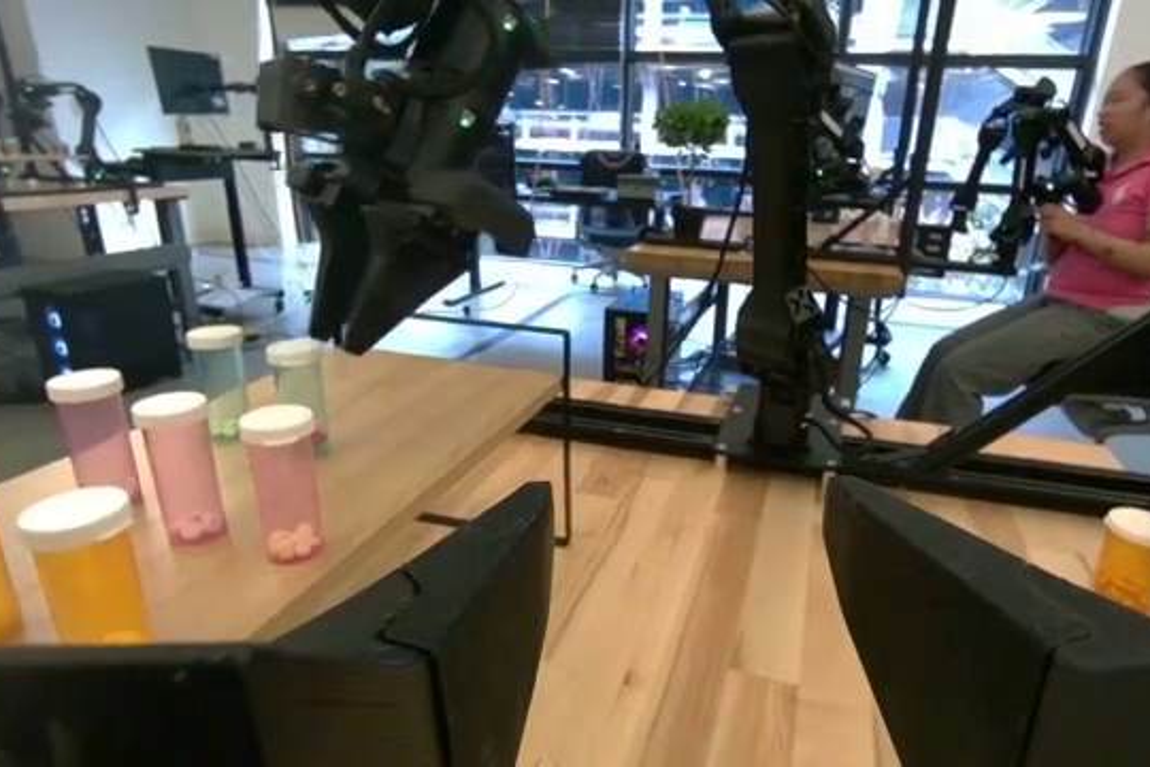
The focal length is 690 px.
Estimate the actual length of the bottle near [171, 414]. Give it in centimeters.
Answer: approximately 6.6 cm
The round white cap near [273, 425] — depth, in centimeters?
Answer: approximately 26.6 cm
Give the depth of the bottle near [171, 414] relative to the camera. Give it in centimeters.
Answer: approximately 27.8 cm
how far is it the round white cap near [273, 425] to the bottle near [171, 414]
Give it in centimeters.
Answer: approximately 5.0 cm
